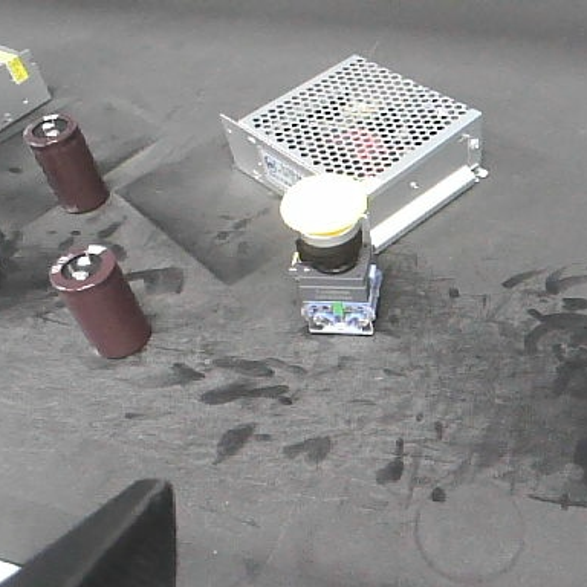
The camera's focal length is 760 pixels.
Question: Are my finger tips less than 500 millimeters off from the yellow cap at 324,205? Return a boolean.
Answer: true

